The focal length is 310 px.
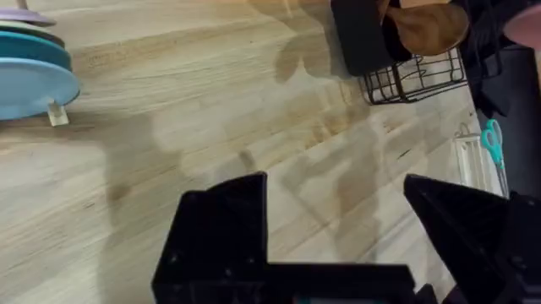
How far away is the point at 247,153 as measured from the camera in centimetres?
46.1

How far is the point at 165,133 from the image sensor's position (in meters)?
0.401

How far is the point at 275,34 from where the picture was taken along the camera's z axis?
0.504 m

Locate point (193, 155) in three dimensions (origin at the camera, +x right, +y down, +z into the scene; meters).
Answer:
(-0.101, 0.001, 0.419)

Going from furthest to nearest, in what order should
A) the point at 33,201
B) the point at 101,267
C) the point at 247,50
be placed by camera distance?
the point at 247,50 > the point at 101,267 > the point at 33,201

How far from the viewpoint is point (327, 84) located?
55.6 cm

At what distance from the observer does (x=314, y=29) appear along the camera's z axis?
0.550 meters

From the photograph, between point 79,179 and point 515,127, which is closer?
point 79,179

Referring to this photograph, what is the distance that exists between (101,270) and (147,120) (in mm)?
185

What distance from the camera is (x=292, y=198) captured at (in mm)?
498

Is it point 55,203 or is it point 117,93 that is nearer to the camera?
point 55,203

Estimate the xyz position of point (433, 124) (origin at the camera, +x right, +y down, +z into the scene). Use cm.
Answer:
(38.7, -7.2, 72.2)

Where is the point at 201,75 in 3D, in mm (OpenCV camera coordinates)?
(-93, -112, 433)

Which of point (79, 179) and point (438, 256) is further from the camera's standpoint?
point (438, 256)

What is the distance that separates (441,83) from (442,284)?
0.472 metres

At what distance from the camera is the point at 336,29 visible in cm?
57.7

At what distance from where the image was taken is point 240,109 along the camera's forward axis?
1.512ft

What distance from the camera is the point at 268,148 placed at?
1.579 ft

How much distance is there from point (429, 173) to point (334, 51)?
1.191 ft

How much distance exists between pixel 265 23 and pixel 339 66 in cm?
16.6

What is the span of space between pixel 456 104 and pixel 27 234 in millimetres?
893

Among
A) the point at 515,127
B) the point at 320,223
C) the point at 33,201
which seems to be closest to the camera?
the point at 33,201

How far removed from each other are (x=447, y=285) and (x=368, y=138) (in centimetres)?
41.4
